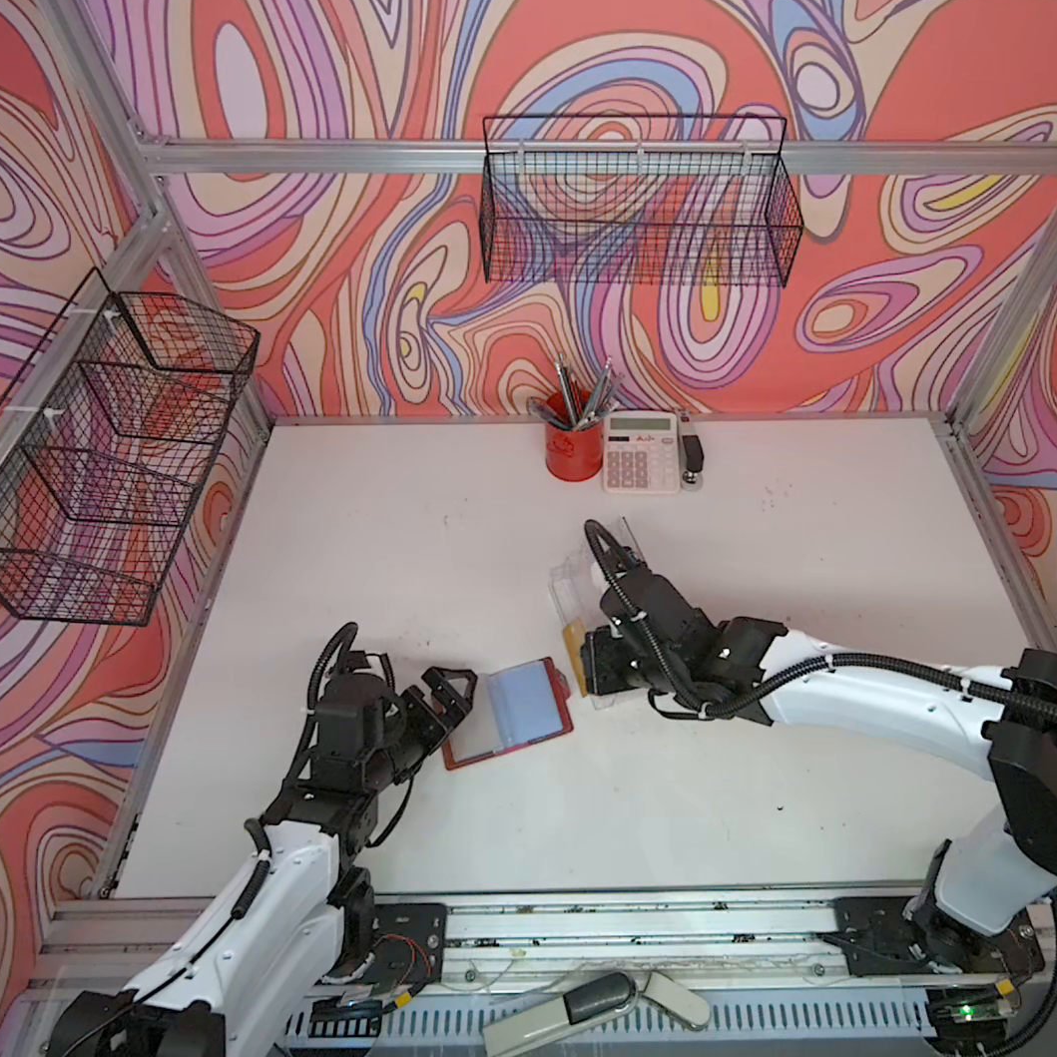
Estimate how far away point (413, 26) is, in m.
0.838
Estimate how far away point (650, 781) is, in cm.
85.9
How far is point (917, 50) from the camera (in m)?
0.861
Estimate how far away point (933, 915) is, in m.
0.655
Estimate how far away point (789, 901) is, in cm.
78.1
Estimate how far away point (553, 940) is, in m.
0.758
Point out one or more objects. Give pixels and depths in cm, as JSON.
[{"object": "grey handheld device", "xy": [609, 989], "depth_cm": 67.3}, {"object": "black stapler", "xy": [693, 455], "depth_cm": 113.2}, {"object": "red pen cup", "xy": [571, 455], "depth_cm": 111.0}, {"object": "white pink calculator", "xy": [641, 450], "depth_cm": 117.6}]
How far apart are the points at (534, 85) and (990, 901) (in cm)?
95.8
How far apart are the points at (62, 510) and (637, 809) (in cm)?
69.6
